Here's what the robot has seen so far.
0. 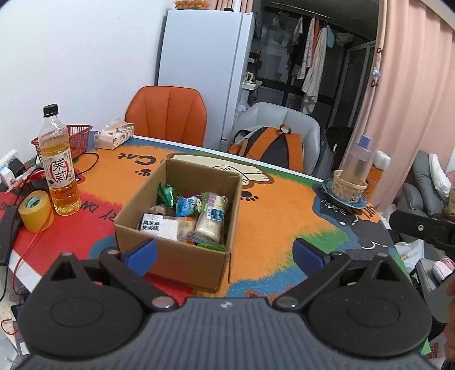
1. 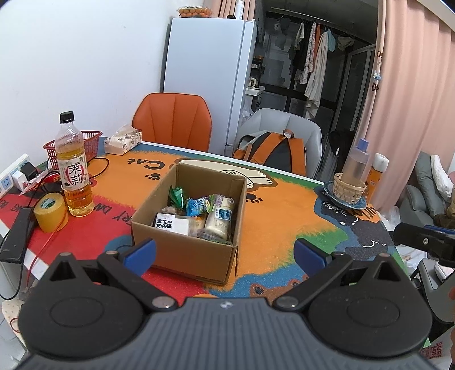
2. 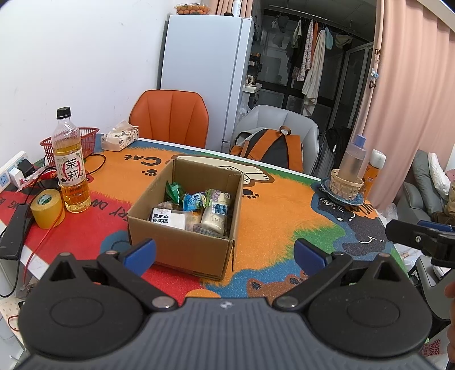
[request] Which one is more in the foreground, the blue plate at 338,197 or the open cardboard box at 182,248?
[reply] the open cardboard box
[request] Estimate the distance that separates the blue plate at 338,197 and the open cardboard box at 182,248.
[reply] 49.8cm
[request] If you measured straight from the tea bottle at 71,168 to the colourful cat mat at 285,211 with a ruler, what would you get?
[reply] 49.9cm
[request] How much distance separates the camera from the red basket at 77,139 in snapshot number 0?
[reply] 53.1cm
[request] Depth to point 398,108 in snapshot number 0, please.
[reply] 127.1cm
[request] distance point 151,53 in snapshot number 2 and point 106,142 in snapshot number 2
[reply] 77.7cm
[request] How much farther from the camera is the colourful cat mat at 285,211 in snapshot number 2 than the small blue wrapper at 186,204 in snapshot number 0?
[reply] 15.4cm
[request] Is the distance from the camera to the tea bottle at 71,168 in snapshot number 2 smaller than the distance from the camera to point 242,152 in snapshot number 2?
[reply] yes
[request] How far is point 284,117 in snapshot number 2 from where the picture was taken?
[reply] 110.0cm
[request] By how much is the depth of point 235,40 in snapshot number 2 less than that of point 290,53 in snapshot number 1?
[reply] 185.0cm
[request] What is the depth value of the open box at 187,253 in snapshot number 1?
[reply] 28.0cm
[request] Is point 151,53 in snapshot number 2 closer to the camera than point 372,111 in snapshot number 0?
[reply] yes
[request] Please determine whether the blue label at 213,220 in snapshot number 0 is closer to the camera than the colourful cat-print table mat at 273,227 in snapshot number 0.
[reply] yes
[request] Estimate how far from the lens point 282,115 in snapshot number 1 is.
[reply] 111.5cm
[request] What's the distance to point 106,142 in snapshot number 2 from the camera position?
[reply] 65.2cm
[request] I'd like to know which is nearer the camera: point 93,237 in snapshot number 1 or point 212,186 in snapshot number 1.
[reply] point 93,237 in snapshot number 1
